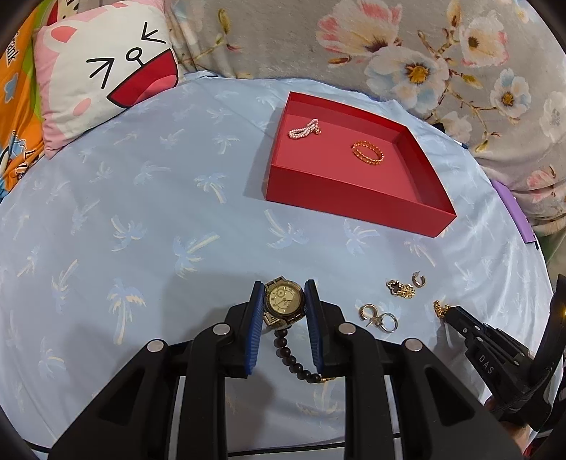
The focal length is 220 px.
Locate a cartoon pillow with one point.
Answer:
(99, 74)

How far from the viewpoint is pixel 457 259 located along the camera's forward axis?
9.57 inches

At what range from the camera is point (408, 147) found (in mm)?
348

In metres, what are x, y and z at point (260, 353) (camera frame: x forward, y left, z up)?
(0.148, 0.017, -0.093)

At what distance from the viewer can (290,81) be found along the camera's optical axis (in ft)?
1.523

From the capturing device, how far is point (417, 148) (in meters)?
0.321

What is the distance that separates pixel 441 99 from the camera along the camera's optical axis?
40.4 cm

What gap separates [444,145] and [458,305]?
16.21 inches

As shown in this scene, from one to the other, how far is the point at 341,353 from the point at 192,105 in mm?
431

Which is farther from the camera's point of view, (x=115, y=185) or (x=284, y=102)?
(x=284, y=102)

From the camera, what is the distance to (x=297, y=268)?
199mm

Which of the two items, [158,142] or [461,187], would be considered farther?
[461,187]

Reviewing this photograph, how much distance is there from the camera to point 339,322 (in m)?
0.079

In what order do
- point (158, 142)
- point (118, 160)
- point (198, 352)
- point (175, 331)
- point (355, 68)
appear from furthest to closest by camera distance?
point (355, 68) → point (158, 142) → point (118, 160) → point (175, 331) → point (198, 352)

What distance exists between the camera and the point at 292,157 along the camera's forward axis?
297 millimetres

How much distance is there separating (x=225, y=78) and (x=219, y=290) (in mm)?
501

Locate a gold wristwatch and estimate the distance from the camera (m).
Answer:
(284,302), 0.110 m

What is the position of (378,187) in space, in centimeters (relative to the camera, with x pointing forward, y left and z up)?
(29.5, -13.8, 6.1)
